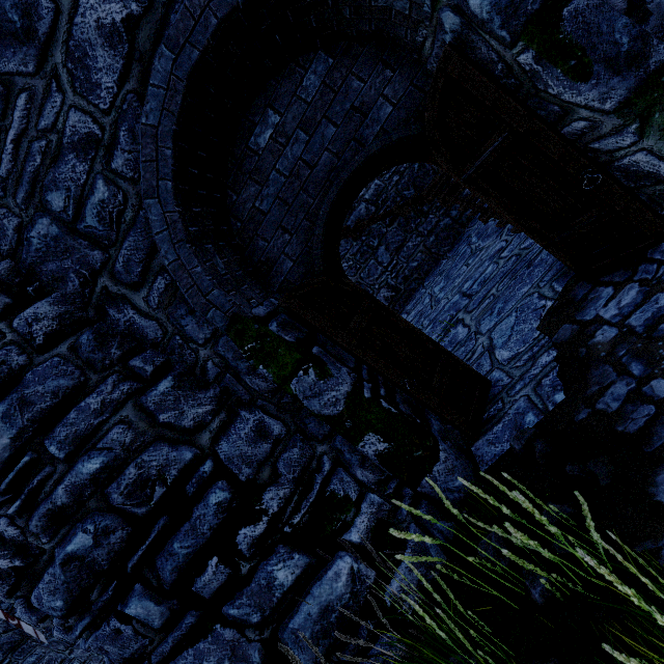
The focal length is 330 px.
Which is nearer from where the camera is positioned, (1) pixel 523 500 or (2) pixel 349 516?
(1) pixel 523 500

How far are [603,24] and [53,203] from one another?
442cm

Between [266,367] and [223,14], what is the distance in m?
2.71

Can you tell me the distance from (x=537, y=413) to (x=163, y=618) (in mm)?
3774

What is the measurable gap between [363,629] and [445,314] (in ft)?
18.2

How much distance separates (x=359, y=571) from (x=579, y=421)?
224cm

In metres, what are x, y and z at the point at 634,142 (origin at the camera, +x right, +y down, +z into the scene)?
(2.16, -1.35, 2.38)

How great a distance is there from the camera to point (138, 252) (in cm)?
307

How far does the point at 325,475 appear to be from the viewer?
3182mm

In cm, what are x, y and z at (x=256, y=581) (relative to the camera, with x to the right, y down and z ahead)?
(-63, 208, 277)

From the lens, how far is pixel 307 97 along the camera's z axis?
344cm

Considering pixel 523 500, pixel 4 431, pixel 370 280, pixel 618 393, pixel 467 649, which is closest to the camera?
pixel 523 500

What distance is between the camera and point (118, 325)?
10.9ft

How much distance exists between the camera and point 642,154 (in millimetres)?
2410

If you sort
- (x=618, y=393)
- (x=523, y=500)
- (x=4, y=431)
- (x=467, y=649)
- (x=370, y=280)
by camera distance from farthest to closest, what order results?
(x=370, y=280) > (x=4, y=431) > (x=618, y=393) > (x=467, y=649) > (x=523, y=500)

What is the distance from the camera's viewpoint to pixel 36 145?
2.89m

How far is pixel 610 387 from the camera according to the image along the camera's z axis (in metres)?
2.70

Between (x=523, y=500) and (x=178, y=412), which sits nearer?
(x=523, y=500)

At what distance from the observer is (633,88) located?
217 cm

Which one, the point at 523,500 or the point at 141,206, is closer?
the point at 523,500

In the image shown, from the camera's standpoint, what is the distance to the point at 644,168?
252 cm

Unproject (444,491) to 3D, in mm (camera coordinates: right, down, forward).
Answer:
(1093, 1546, 3223)

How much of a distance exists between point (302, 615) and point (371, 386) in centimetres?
203
